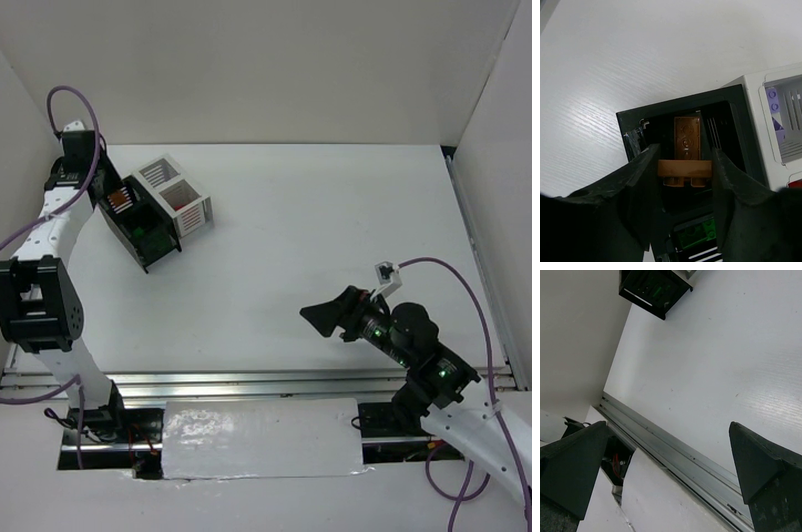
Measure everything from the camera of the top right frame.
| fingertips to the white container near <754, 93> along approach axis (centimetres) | 7.0 |
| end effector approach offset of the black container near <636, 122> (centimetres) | 3.7 |
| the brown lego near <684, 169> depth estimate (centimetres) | 13.5 |
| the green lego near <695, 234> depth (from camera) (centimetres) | 27.4 |
